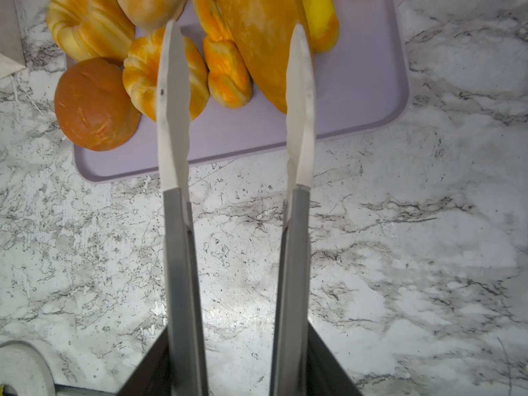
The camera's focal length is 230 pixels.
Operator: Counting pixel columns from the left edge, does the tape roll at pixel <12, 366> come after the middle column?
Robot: no
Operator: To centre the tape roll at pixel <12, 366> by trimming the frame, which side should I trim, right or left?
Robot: right
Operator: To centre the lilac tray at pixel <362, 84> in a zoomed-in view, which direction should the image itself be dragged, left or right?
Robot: left
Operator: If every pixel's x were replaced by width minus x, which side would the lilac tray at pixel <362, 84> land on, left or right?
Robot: left
